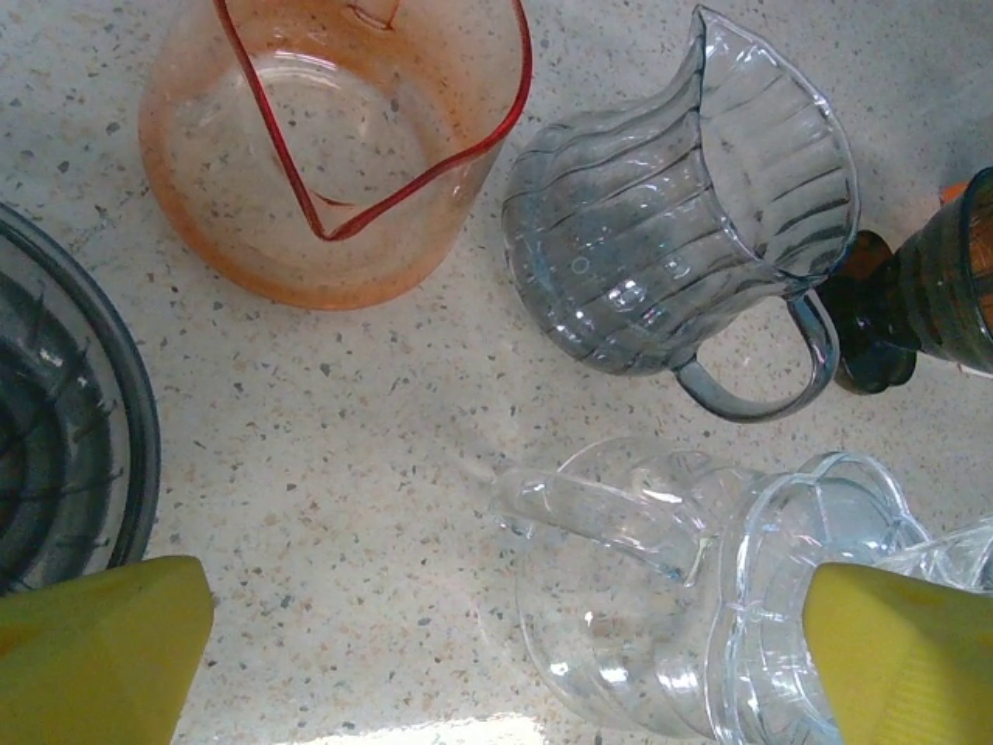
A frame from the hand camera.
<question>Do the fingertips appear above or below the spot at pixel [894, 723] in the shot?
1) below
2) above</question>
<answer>2</answer>
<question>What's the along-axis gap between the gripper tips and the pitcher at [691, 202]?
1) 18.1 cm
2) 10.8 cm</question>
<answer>2</answer>
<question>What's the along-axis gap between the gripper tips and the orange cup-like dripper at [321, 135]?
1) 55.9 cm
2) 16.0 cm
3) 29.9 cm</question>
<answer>2</answer>
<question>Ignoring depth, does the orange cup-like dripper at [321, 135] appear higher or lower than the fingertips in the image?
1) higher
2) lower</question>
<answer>1</answer>
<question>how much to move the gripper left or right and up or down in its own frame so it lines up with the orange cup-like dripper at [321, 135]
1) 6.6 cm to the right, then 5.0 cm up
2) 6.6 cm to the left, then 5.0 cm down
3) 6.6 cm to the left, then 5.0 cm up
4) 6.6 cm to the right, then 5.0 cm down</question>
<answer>3</answer>
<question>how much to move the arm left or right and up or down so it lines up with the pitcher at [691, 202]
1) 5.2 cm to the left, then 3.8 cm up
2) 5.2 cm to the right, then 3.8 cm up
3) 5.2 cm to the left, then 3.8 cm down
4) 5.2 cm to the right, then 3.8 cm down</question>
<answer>2</answer>
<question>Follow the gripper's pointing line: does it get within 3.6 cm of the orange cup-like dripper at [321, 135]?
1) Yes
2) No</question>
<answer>2</answer>
